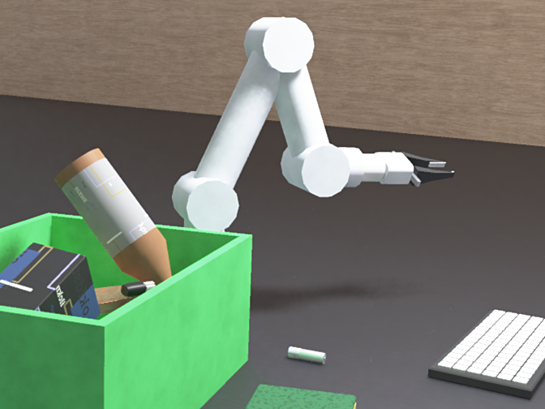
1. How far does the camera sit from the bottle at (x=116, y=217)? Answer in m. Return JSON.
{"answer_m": 1.084}
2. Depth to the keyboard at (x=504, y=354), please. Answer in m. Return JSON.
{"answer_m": 1.198}
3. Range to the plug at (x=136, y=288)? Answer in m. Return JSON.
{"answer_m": 1.059}
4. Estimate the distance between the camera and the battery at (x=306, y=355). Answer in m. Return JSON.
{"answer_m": 1.184}
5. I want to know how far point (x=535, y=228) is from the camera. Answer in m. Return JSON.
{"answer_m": 2.111}
